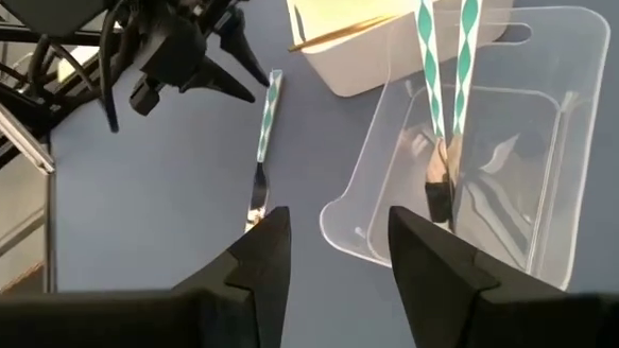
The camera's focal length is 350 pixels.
1. Find the depth of the point at [469, 270].
Options: 1.5 cm | 6.6 cm | 3.2 cm | 14.0 cm
6.6 cm
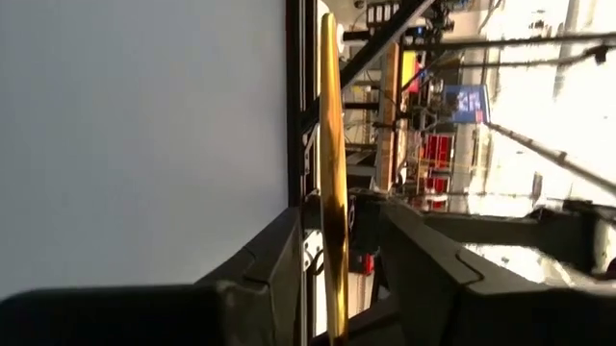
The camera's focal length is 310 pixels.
2. Find the depth of the point at [257, 266].
Options: 6.5 cm | 1.4 cm | 3.0 cm | 13.8 cm
6.5 cm
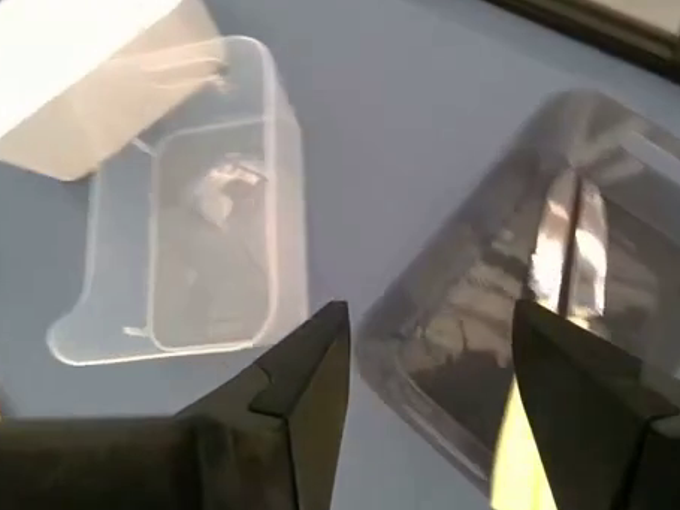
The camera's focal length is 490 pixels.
3. Find the depth of the dark grey tub at [653, 257].
Options: 116.9 cm | 58.5 cm | 29.3 cm
29.3 cm
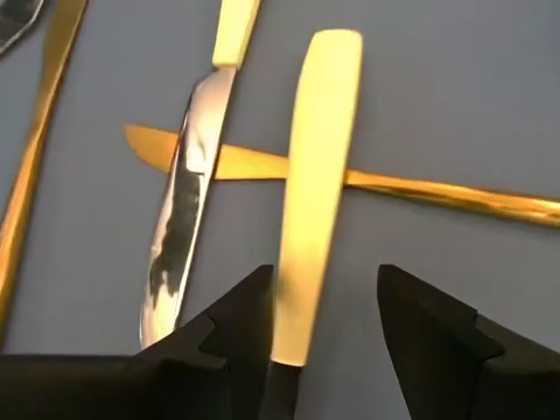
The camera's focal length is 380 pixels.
4. Find the depth of the yellow handle at [314, 175].
Options: 10.8 cm | 5.4 cm
10.8 cm
